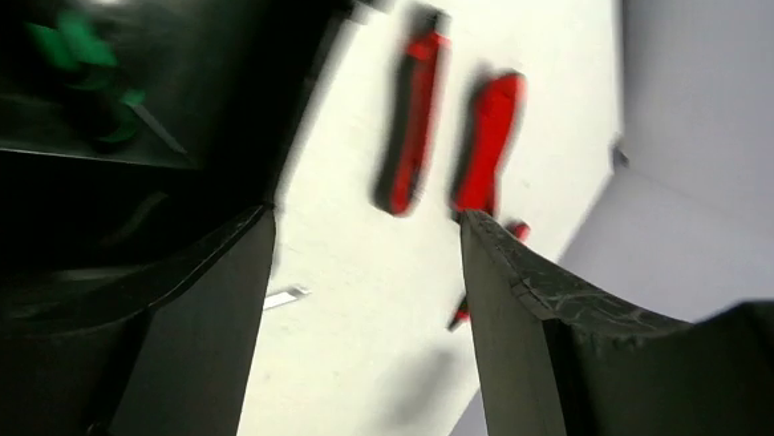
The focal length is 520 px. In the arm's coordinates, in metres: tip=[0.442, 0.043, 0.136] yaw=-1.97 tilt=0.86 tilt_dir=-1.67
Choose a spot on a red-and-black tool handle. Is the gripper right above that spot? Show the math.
Red-and-black tool handle: at (408, 152)
Where the gripper would land: (152, 82)
Gap right in the image ~ 0.150 m
Gap up in the image ~ -0.111 m
Image right, in the arm's axes = (cos(yaw), sin(yaw)) = (cos(-1.97), sin(-1.97)) = (-0.389, -0.921)
Image up, in the arm's axes = (-sin(yaw), cos(yaw)) = (0.921, -0.389)
Move = gap right * image right + gap up * image up = 0.150 * (-0.389, -0.921) + (-0.111) * (0.921, -0.389) = (-0.161, -0.095) m
Goal = tip + move = (0.442, 0.043) + (-0.161, -0.095) = (0.281, -0.052) m
Length of the move = sqrt((-0.161)**2 + (-0.095)**2) = 0.187 m
Lined up (within 0.02 m)? 0.187 >= 0.02, so no
